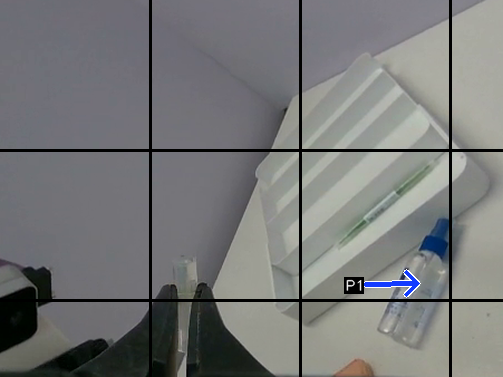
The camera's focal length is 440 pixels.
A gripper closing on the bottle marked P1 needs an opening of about 1.6 inches.
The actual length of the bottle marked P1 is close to 5.0 inches.
